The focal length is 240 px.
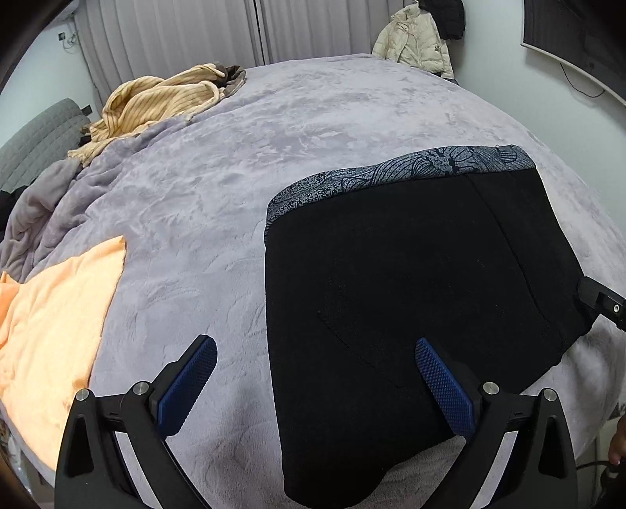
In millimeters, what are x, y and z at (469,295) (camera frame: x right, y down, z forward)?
(89, 16, 119)

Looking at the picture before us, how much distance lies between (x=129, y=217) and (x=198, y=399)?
301 millimetres

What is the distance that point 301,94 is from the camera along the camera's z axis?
48.2 cm

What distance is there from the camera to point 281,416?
0.103m

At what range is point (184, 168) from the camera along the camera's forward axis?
0.337 m

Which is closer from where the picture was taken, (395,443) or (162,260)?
(395,443)

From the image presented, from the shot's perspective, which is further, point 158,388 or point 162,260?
point 162,260

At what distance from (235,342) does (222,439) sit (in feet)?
0.237

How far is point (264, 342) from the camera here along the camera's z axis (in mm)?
162

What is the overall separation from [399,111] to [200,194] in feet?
1.277

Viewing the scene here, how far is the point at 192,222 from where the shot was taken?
25.2cm

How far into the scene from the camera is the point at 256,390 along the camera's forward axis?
14.2 centimetres

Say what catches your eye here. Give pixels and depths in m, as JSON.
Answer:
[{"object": "black pants", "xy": [411, 297], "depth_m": 0.123}, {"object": "purple blanket", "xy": [234, 188], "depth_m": 0.282}]

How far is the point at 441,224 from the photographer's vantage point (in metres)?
0.140

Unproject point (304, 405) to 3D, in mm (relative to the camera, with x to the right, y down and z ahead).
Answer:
(-5, 66, 102)

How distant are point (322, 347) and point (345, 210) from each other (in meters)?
0.089

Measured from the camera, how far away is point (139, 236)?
0.834 ft

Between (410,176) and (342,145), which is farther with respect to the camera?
(342,145)
